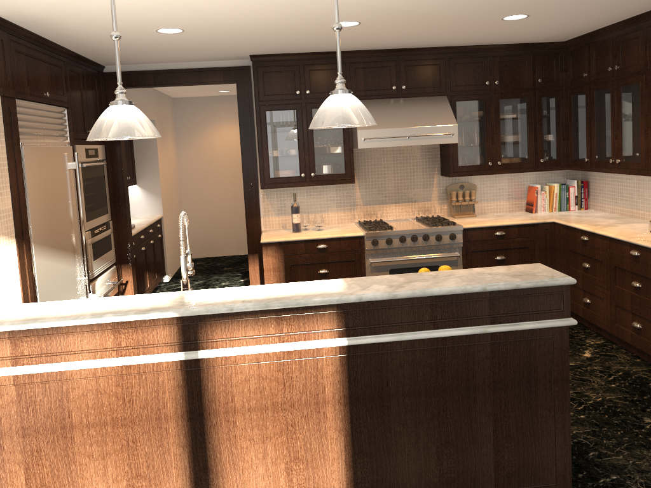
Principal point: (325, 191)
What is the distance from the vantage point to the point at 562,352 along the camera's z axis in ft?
8.16

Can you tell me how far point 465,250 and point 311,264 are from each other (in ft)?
4.72

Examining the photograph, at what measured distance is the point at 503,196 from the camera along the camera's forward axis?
584cm

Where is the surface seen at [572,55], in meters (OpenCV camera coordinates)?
(2.36, -1.29, 5.35)

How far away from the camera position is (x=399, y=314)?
2.42m

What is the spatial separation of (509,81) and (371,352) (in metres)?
3.86

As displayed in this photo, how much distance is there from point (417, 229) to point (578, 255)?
141 cm

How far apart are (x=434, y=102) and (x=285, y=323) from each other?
3485mm

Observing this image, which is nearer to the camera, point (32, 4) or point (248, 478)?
point (248, 478)

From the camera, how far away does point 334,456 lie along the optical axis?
244cm

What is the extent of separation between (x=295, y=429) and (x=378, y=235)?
279 centimetres

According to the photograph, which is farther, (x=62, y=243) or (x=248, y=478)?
(x=62, y=243)

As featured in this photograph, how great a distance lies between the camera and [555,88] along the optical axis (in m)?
5.49

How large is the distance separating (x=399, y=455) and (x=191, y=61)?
4.13 m

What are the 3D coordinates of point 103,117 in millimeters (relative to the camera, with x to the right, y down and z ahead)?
(-958, -318, 2421)

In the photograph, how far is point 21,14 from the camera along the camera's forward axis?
3299mm

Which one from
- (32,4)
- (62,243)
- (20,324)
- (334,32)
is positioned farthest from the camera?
(334,32)

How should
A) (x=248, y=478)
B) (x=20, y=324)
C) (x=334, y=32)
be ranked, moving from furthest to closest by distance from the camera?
1. (x=334, y=32)
2. (x=248, y=478)
3. (x=20, y=324)

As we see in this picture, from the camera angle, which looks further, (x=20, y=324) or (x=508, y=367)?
(x=508, y=367)

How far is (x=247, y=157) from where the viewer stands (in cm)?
557

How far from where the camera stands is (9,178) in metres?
3.33

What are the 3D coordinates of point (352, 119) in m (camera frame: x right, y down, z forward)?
(0.12, -0.31, 2.46)

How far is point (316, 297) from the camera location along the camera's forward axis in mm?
2374
